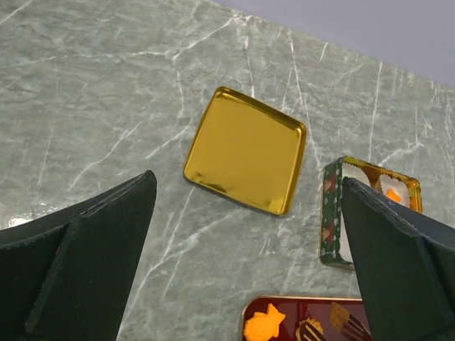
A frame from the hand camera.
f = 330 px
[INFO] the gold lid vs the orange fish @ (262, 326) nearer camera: the orange fish
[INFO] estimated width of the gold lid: 7.1 in
